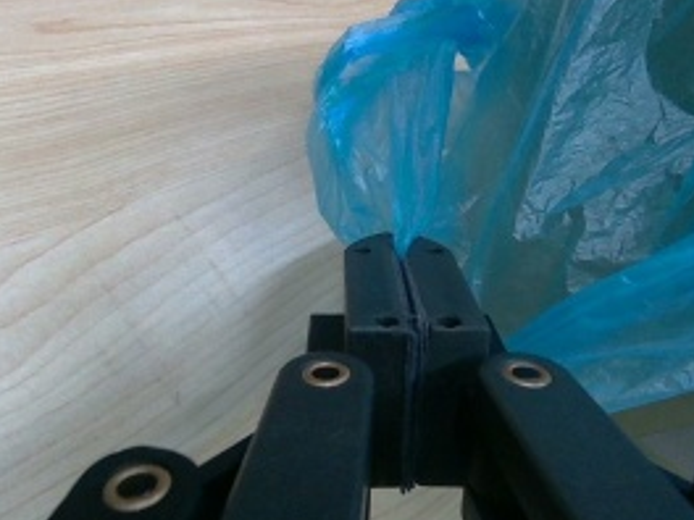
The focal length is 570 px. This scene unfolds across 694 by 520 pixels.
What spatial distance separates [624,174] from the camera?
121 millimetres

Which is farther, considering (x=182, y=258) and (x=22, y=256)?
(x=182, y=258)

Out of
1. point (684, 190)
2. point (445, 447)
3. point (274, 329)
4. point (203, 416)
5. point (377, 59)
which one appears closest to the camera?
point (445, 447)

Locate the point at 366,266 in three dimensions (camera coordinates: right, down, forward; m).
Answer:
(0.004, 0.001, 0.102)

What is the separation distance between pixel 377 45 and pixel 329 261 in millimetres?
101

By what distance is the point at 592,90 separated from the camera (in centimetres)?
12.2

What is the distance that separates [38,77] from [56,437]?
14.0 cm

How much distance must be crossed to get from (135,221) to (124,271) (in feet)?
0.069

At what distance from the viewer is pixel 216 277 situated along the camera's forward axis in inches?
8.03

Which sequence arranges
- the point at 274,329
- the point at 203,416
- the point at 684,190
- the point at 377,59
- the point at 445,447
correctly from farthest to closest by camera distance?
the point at 274,329 → the point at 203,416 → the point at 377,59 → the point at 684,190 → the point at 445,447

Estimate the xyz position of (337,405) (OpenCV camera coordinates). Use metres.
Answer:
(-0.001, 0.017, 0.067)

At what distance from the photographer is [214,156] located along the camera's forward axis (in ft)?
0.763

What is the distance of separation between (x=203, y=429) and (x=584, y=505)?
0.466 ft

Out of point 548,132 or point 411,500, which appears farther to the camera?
point 411,500

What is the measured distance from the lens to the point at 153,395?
174mm

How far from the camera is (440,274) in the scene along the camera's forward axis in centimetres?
9.9

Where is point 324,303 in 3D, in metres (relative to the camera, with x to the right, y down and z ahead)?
(-0.008, 0.016, 0.217)

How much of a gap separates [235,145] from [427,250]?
5.83 inches

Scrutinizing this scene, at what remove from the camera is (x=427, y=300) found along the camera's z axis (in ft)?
0.292

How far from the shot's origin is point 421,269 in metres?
0.102

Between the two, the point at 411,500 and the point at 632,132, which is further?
the point at 411,500

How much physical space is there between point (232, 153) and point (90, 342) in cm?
10.0

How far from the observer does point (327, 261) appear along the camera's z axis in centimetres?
22.8
